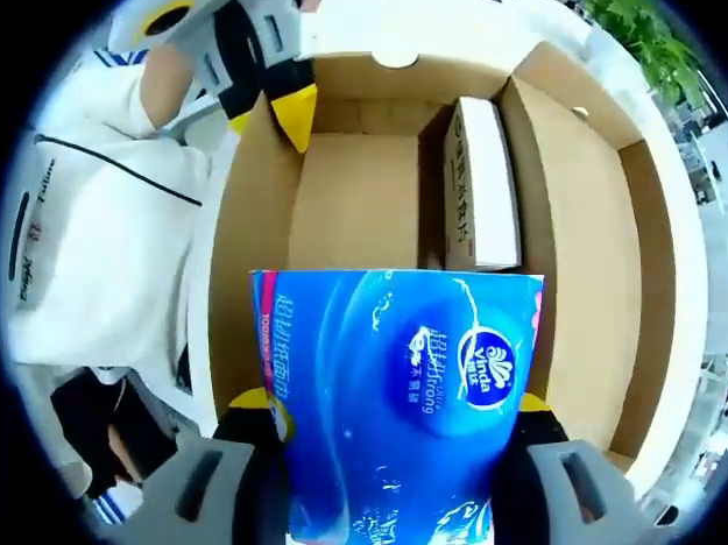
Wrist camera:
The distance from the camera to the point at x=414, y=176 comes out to 18.8 cm.
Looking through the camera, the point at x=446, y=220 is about 17.5 cm away.
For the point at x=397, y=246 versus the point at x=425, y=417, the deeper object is the point at x=397, y=246.
